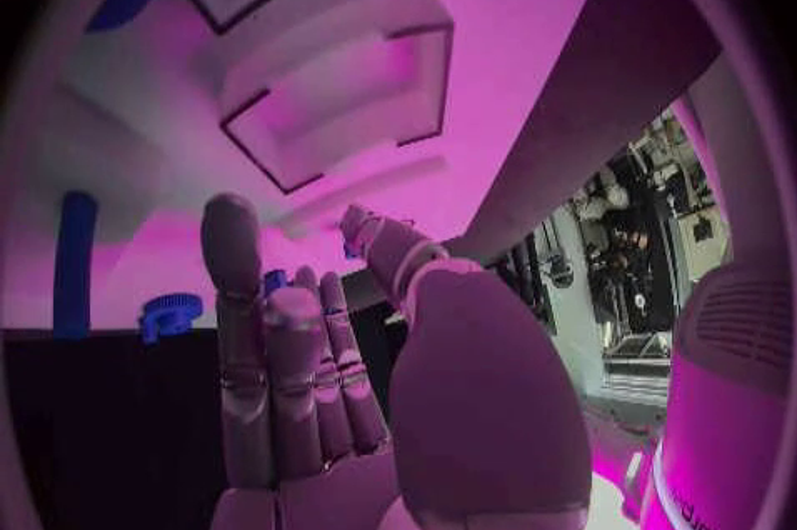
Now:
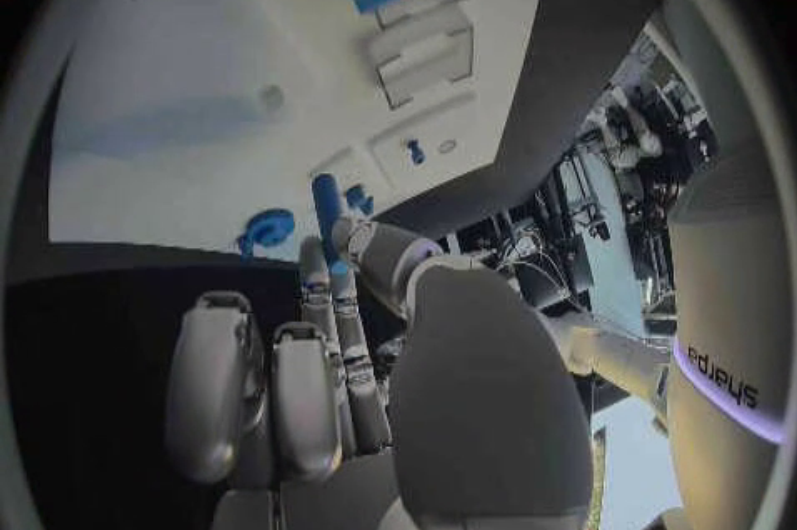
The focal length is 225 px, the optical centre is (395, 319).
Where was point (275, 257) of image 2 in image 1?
[198, 326]
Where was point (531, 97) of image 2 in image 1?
[523, 165]
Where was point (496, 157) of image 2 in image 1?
[467, 228]
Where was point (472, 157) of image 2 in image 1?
[436, 230]
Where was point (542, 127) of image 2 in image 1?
[528, 197]
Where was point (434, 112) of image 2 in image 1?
[376, 184]
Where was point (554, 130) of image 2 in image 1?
[541, 201]
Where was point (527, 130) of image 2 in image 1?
[510, 201]
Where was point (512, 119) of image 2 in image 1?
[494, 189]
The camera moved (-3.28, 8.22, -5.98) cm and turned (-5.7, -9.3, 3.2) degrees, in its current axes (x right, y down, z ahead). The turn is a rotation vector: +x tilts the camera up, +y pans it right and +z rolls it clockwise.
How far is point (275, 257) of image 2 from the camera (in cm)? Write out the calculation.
In image 1: (198, 326)
Lens distortion: too large to triangulate
Depth ≈ 35.7 cm
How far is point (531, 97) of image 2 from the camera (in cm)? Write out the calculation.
In image 1: (523, 165)
Lens distortion: too large to triangulate
Depth ≈ 18.6 cm
